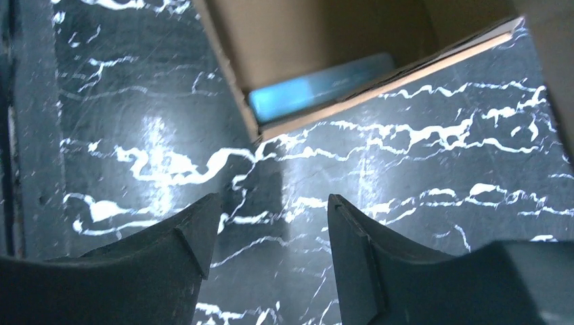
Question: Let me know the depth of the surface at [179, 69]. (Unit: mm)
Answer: 215 mm from the camera.

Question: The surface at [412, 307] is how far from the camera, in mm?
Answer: It's roughly 56 mm from the lens.

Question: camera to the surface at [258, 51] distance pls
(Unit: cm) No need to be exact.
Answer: The camera is 22 cm from the surface at [258, 51].

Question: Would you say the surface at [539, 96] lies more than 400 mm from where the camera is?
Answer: No.

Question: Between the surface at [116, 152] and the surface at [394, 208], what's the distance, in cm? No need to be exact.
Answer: ~22 cm

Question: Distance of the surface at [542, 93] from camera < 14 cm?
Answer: No.

